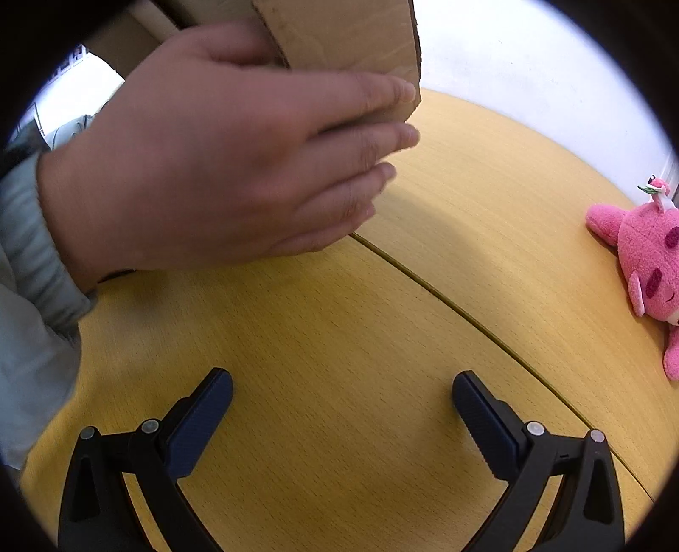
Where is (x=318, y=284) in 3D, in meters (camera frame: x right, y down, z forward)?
(-0.012, -0.005, 0.147)

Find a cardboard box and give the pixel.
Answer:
(339,33)

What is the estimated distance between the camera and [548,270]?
6.15 inches

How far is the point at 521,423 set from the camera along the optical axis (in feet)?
0.210

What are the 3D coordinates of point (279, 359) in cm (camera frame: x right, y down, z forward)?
(-2.9, 3.2, 12.0)

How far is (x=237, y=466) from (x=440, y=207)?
0.220 m

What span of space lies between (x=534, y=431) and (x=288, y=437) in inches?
3.75

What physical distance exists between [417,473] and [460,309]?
90 millimetres

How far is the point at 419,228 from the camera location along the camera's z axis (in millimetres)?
177

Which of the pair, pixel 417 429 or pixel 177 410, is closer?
pixel 177 410

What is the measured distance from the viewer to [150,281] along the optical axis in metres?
0.149

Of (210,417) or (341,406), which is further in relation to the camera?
(341,406)

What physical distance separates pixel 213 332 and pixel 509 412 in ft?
0.464

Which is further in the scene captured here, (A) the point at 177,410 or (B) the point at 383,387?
(B) the point at 383,387

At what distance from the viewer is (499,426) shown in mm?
66

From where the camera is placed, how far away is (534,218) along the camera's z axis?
198mm

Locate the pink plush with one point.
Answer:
(645,254)

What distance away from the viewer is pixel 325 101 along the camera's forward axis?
0.219 ft

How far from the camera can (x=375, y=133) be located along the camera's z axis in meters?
0.093
